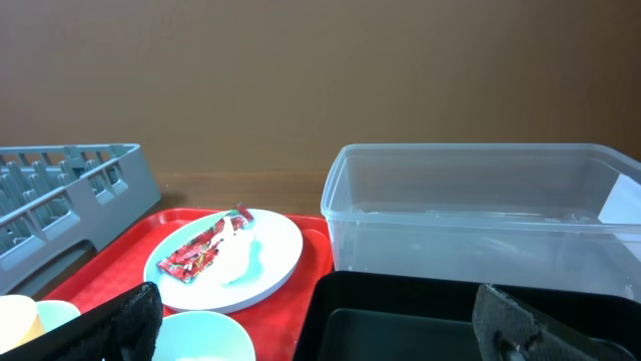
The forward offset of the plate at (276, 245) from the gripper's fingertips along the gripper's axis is 268 millimeters.
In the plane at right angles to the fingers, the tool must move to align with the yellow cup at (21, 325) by 206 millimeters left and 114 millimeters down.
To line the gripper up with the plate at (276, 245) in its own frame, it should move 53 millimeters left and 175 millimeters down.
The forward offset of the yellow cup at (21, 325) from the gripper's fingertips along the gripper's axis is 88 millimeters.
